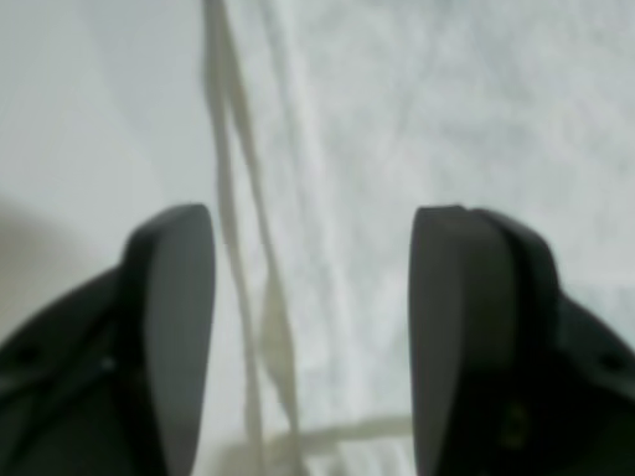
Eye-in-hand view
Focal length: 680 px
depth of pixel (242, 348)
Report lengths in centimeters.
19.1 centimeters.
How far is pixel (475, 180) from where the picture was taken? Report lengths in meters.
0.192 meters.
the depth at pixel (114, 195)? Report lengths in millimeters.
193 millimeters.
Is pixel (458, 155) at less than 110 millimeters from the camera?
No.
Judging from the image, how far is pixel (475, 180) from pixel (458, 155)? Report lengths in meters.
0.009 meters.
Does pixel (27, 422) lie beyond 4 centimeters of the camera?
Yes.
